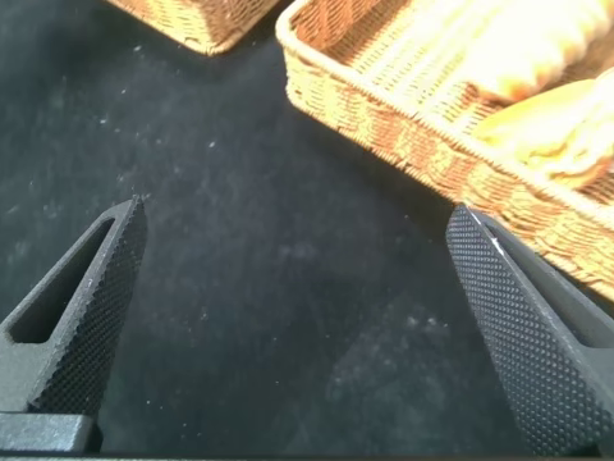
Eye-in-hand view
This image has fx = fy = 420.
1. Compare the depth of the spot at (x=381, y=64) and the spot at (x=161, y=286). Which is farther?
Looks like the spot at (x=381, y=64).
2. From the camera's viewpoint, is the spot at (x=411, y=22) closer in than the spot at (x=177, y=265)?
No.
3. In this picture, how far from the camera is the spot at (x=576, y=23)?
About 298mm.
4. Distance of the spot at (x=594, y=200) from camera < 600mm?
Yes.
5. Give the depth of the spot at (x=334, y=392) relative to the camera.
264mm or so.
